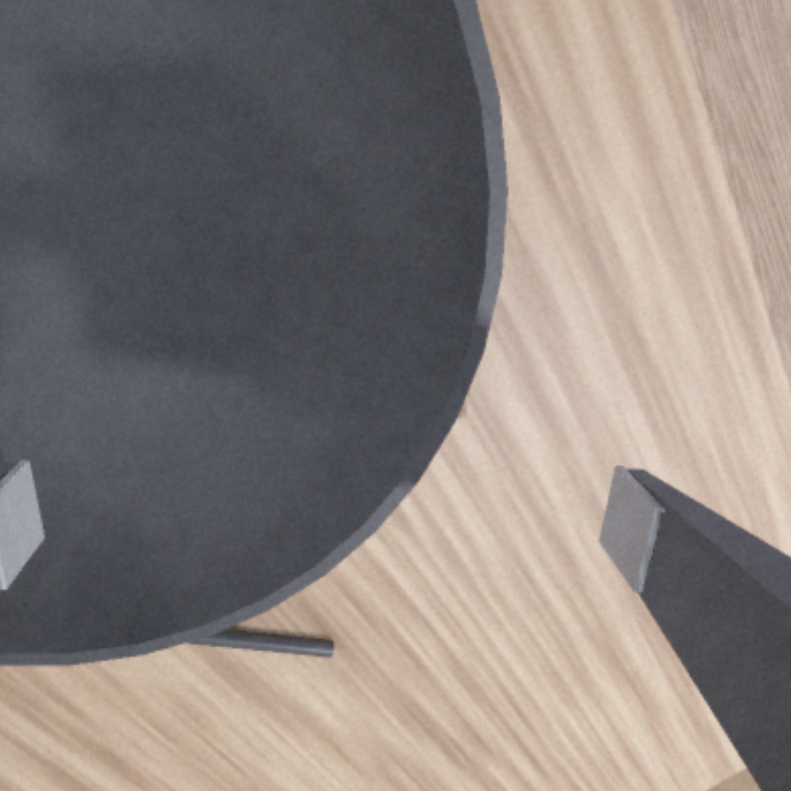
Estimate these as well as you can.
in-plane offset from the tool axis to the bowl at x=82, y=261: 0.047m to the left / 0.042m up.
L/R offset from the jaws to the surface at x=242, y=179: 0.015m to the left.
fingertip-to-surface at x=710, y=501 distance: 0.121m.
